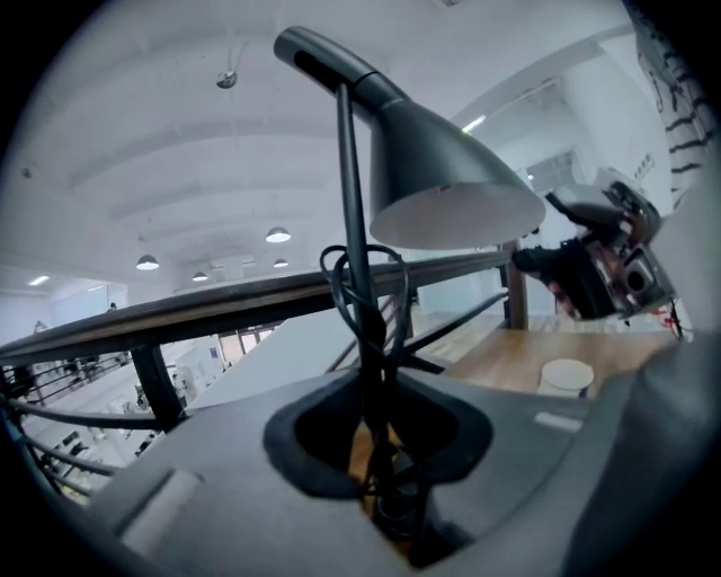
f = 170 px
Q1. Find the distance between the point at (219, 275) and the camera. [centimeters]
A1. 539.7

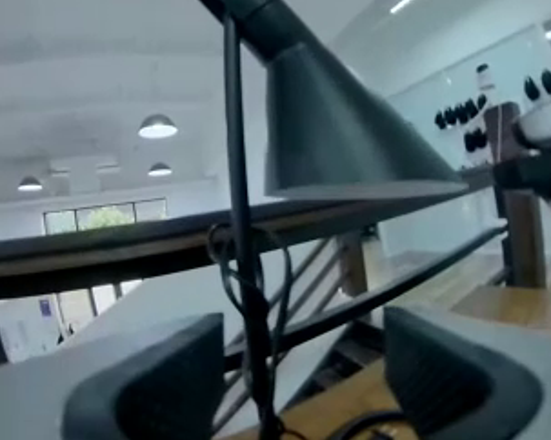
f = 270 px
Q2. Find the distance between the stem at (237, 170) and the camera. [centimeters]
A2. 16.6

